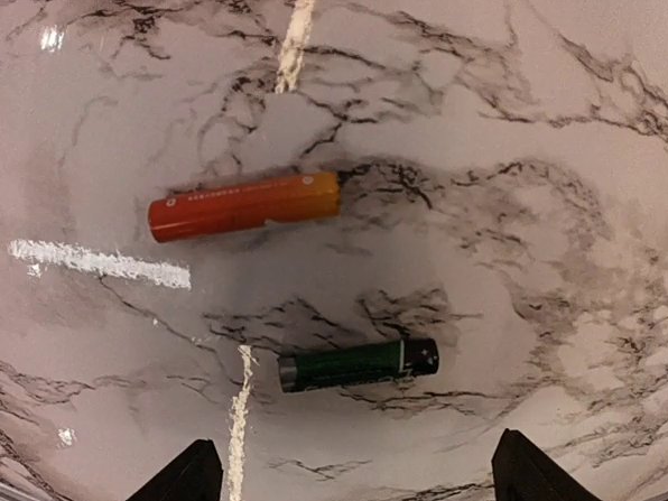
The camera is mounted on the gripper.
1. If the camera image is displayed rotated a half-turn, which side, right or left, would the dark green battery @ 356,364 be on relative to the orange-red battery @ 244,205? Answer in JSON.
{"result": "left"}
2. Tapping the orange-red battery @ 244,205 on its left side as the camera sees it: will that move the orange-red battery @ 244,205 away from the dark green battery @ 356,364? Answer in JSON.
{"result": "no"}
